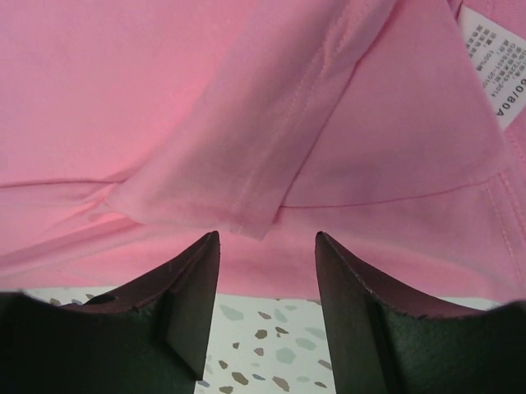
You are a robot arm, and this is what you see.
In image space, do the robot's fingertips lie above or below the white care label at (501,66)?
The robot's fingertips appear below the white care label at (501,66) in the picture.

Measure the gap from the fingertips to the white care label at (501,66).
The white care label at (501,66) sits 4.7 inches from the gripper's fingertips.

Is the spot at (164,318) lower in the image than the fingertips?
Yes.

